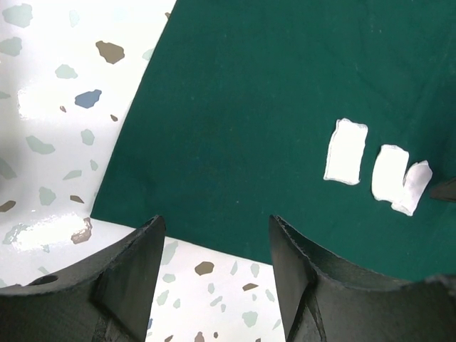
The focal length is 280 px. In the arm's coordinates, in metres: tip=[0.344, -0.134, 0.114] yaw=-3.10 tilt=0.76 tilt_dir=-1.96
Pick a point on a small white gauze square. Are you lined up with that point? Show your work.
Small white gauze square: pixel (347, 142)
Where the gripper would land if lowered vertically: (178, 183)
Offset right in the picture ≈ 0.188 m
Offset up in the picture ≈ 0.032 m
Picture right, in the arm's axes = (cos(yaw), sin(yaw)) = (cos(-3.10), sin(-3.10)) = (-0.999, -0.042)
Picture up, in the arm's axes = (-sin(yaw), cos(yaw)) = (0.042, -0.999)
Move = offset right * picture right + offset up * picture up = 0.188 * (-0.999, -0.042) + 0.032 * (0.042, -0.999) = (-0.186, -0.040) m
Target = tip + move = (0.344, -0.134) + (-0.186, -0.040) = (0.158, -0.174) m
Distance to move = sqrt((-0.186)^2 + (-0.040)^2) = 0.190 m
Lined up (within 0.02 m)? 0.190 >= 0.02, so no
